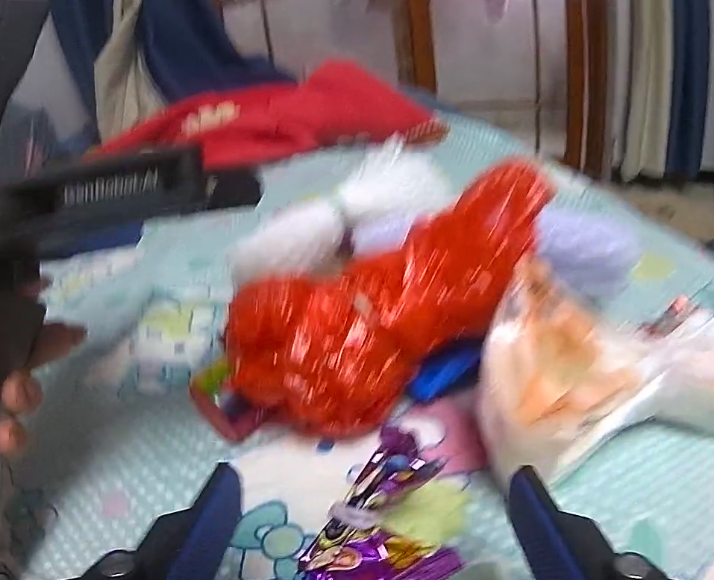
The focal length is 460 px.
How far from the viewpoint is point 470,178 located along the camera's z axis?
1.454ft

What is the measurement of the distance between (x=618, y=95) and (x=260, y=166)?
1.84 meters

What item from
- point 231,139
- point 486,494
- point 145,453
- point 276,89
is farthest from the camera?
point 276,89

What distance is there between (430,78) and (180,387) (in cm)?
179.6

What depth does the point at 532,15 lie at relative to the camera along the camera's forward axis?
5.435ft

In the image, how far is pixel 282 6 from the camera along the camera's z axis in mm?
1537

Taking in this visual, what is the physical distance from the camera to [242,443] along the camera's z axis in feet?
0.63

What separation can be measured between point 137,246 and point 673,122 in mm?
2112

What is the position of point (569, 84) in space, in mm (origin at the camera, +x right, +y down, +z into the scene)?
(960, -991, 1819)

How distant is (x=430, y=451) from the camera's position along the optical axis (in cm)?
17.4

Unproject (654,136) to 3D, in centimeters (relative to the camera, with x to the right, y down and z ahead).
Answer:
(128.0, -72.6, 162.9)

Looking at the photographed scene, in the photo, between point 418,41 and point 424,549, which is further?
point 418,41

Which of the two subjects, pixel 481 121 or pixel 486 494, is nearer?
pixel 486 494

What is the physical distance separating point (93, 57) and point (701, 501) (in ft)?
5.40

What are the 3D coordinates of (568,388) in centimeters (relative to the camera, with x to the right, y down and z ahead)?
(6.9, 3.0, 13.5)

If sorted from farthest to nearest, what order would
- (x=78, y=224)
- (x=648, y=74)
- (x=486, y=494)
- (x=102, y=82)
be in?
1. (x=648, y=74)
2. (x=102, y=82)
3. (x=486, y=494)
4. (x=78, y=224)

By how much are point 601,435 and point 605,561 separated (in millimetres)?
69

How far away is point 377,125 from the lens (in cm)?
54.6

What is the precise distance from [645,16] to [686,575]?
2.09m

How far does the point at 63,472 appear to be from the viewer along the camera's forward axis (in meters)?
0.19

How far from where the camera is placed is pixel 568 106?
73.77 inches

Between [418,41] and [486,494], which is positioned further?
[418,41]

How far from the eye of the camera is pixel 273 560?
0.14 m
